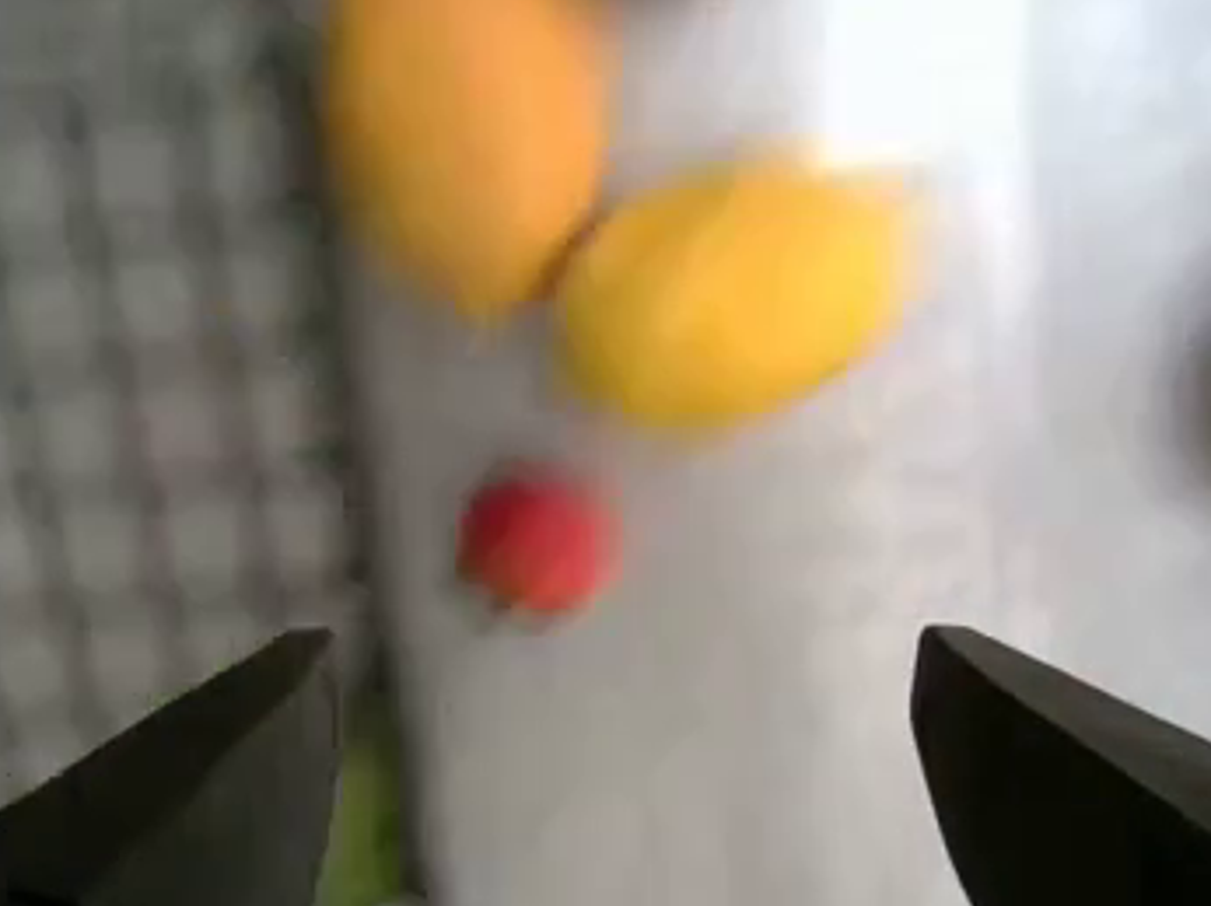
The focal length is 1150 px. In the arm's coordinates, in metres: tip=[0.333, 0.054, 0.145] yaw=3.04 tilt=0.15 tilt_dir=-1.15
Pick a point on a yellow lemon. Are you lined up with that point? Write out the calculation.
Yellow lemon: at (733, 288)
Going straight down, the gripper lands at: (626, 423)
Error right in the image ≈ 0.018 m
Error up in the image ≈ 0.032 m
Image right, in the arm's axes = (cos(yaw), sin(yaw)) = (cos(3.04), sin(3.04)) = (-0.995, 0.101)
Image up, in the arm's axes = (-sin(yaw), cos(yaw)) = (-0.101, -0.995)
Move = error right × image right + error up × image up = 0.018 × (-0.995, 0.101) + 0.032 × (-0.101, -0.995) = (-0.021, -0.030) m
New position = tip + move = (0.333, 0.054) + (-0.021, -0.030) = (0.312, 0.024) m
Distance to move = √((-0.021)² + (-0.030)²) = 0.037 m
Lined up (within 0.02 m)? 0.037 ≥ 0.02, so no
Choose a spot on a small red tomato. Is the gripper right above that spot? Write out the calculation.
Small red tomato: at (537, 540)
Going straight down, the gripper lands at: (626, 423)
Error right in the image ≈ -0.018 m
Error up in the image ≈ -0.020 m
Image right, in the arm's axes = (cos(yaw), sin(yaw)) = (cos(3.04), sin(3.04)) = (-0.995, 0.101)
Image up, in the arm's axes = (-sin(yaw), cos(yaw)) = (-0.101, -0.995)
Move = error right × image right + error up × image up = -0.018 × (-0.995, 0.101) + (-0.020) × (-0.101, -0.995) = (0.020, 0.018) m
New position = tip + move = (0.333, 0.054) + (0.020, 0.018) = (0.353, 0.072) m
Distance to move = √(0.020² + 0.018²) = 0.027 m
Lined up (within 0.02 m)? 0.027 ≥ 0.02, so no
